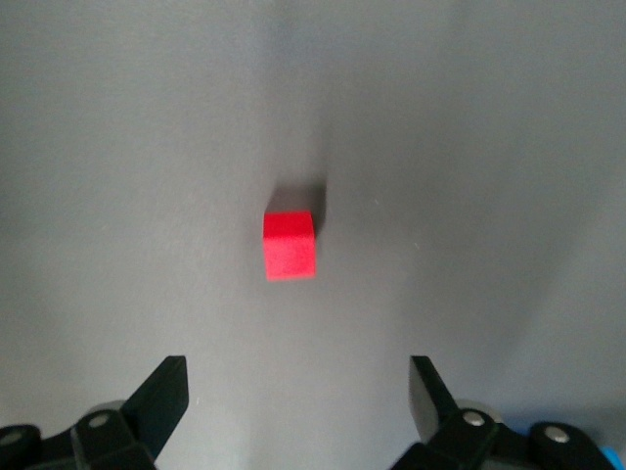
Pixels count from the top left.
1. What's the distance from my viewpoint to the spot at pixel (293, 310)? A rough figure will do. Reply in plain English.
The spot at pixel (293, 310) lies at roughly 0.33 metres from the camera.
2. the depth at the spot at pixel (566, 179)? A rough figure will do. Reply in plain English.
The range from the camera to the spot at pixel (566, 179) is 0.28 metres.
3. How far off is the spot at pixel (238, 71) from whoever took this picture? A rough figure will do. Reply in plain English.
Seen from the camera, the spot at pixel (238, 71) lies at a depth of 0.23 metres.
